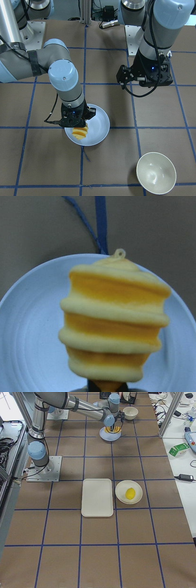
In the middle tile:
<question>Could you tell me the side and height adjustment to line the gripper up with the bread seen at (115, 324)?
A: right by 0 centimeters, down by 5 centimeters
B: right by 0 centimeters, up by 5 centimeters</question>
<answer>B: right by 0 centimeters, up by 5 centimeters</answer>
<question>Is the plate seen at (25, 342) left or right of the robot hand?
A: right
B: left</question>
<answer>B: left</answer>
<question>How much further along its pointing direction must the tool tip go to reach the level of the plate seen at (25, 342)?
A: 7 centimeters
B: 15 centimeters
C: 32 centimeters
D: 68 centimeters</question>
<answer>A: 7 centimeters</answer>
